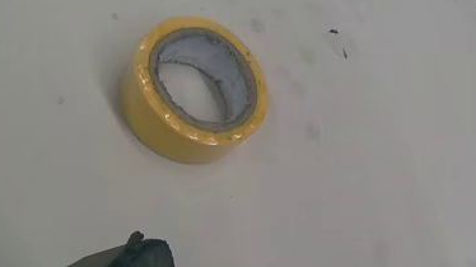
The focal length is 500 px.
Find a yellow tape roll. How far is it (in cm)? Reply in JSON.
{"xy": [197, 42], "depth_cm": 16.2}
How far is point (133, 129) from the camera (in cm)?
15.2
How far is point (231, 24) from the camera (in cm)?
18.9
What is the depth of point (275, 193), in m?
0.18
